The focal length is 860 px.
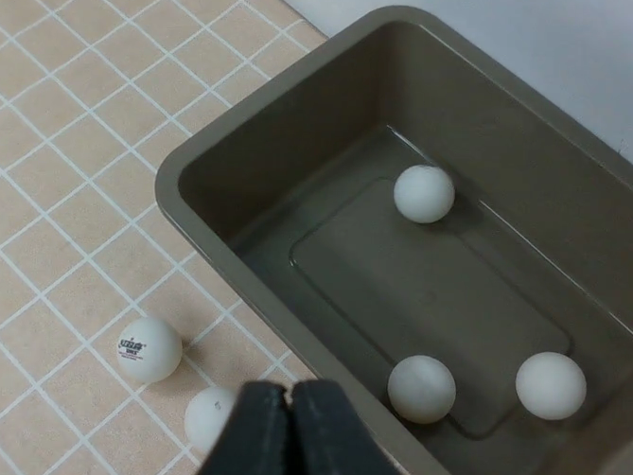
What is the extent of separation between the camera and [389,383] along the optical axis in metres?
0.529

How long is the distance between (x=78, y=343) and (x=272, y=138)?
18.3 centimetres

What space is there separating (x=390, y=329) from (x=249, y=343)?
0.092 meters

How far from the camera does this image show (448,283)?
0.581 m

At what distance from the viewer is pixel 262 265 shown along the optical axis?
1.898 ft

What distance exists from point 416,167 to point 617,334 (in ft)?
0.552

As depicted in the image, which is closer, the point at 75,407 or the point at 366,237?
the point at 75,407

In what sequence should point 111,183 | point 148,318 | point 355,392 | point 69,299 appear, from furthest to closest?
point 111,183, point 69,299, point 148,318, point 355,392

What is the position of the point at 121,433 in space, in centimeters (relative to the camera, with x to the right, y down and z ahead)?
(-11.9, 12.0, 52.0)

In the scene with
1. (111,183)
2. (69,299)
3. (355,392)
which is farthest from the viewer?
(111,183)

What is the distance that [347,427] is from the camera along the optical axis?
0.100 meters

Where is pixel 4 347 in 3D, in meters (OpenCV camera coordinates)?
(-0.200, 0.071, 0.541)

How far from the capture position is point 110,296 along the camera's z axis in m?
0.563

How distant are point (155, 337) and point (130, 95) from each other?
219 millimetres

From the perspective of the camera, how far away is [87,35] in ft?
2.190

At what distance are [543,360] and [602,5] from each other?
206 mm

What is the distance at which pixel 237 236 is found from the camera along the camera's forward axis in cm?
58.7

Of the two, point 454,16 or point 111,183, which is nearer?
point 454,16

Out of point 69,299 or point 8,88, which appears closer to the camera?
point 69,299

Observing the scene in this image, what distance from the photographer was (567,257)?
58.4cm

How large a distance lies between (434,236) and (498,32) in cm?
14.2

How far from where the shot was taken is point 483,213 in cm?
60.8

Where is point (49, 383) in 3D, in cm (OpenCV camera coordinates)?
(-16.7, 9.2, 53.2)
